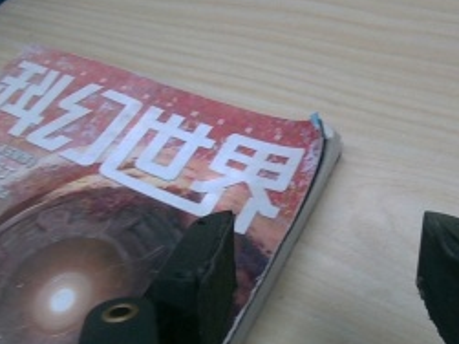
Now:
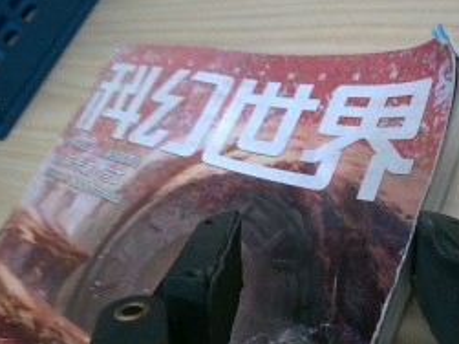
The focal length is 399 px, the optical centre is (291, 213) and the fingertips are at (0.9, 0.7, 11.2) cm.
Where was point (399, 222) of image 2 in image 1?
[260, 254]
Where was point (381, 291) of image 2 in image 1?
[236, 306]
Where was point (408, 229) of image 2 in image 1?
[266, 261]
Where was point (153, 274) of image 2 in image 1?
[32, 271]
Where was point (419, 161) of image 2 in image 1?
[284, 211]
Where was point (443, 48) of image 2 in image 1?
[316, 130]
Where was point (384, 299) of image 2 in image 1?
[238, 312]
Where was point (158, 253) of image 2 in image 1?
[39, 251]
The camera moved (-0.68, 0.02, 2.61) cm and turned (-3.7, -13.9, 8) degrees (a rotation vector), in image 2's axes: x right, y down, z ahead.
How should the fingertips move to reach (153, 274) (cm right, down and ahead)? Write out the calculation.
Match in image 1: (32, 271)
Lens distortion: small
With the camera's turn undone = (32, 271) rotated by (3.7, 13.9, -8) degrees = (162, 265)
Disparity in x = 162 - 153 = 9 px, too small to triangulate
Depth: about 13.7 cm
Right of the camera = (x - centre x) * depth / focal length = (153 - 291) * 13.7 / 399 = -4.7 cm
Down from the camera = (y - centre y) * depth / focal length = (274 - 213) * 13.7 / 399 = 2.1 cm
From the fingertips = (right, down, depth) - fingertips = (-4.7, 2.1, 13.7) - (0.9, 0.7, 11.2) = (-5.6, 1.4, 2.5) cm
Between the fingers? no
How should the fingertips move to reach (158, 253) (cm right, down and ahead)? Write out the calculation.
Match in image 1: (39, 251)
Lens distortion: small
With the camera's turn undone = (39, 251) rotated by (3.7, 13.9, -8) degrees = (164, 247)
Disparity in x = 164 - 158 = 6 px, too small to triangulate
Depth: about 14.6 cm
Right of the camera = (x - centre x) * depth / focal length = (158 - 291) * 14.6 / 399 = -4.9 cm
Down from the camera = (y - centre y) * depth / focal length = (253 - 213) * 14.6 / 399 = 1.5 cm
From the fingertips = (right, down, depth) - fingertips = (-4.9, 1.5, 14.6) - (0.9, 0.7, 11.2) = (-5.8, 0.8, 3.4) cm
Between the fingers? no
